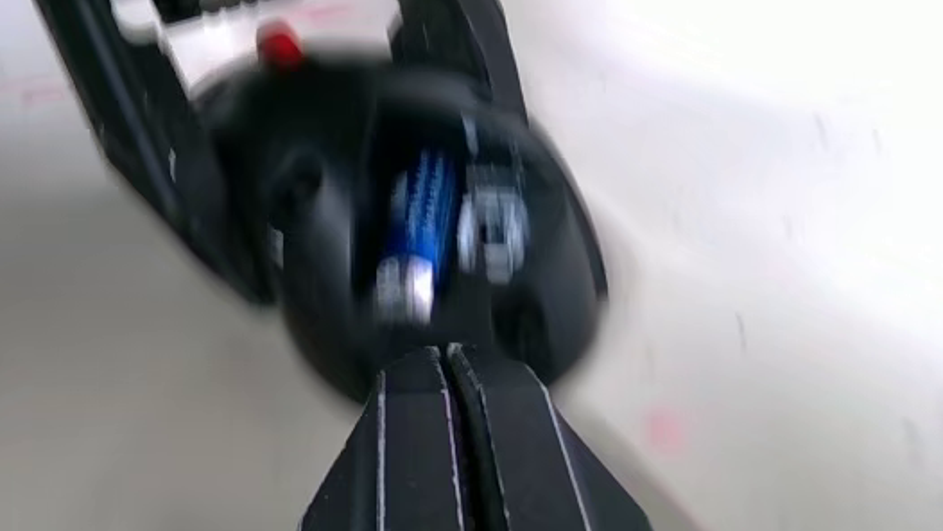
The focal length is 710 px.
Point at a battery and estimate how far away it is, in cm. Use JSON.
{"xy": [422, 208], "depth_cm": 11.6}
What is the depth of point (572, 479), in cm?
6.6
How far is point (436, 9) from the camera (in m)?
0.147
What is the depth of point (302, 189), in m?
0.119
